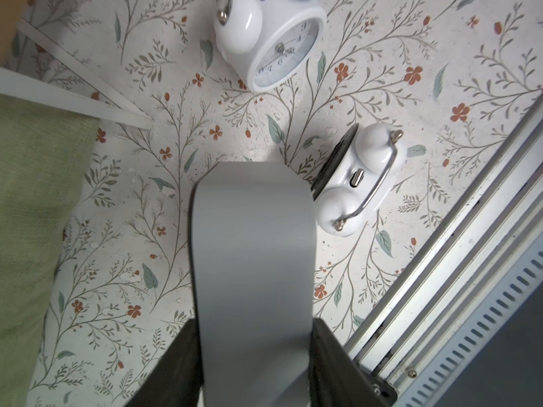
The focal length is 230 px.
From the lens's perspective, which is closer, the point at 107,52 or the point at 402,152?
the point at 402,152

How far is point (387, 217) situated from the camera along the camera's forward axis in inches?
10.57

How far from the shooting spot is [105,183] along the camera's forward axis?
0.257 m

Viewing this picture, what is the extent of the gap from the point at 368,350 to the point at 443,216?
17.9 centimetres

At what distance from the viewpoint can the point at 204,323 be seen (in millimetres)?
71

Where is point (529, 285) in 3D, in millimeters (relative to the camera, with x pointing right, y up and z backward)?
(303, -90, -285)

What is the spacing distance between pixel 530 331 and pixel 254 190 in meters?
0.416

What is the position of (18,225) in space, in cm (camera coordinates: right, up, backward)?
(-20.2, -1.7, -17.1)

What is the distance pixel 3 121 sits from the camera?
149mm

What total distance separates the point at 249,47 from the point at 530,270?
38.3 cm

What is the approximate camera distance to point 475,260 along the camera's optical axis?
0.280 meters

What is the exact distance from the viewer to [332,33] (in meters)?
0.233

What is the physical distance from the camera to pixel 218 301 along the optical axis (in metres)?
0.070

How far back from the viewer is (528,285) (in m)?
0.285

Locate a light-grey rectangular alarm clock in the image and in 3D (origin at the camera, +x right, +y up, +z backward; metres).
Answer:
[254,247], at (-0.005, -0.012, -0.068)

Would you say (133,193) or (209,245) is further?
(133,193)

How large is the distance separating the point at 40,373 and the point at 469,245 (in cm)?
58.4

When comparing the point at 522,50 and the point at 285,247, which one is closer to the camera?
the point at 285,247
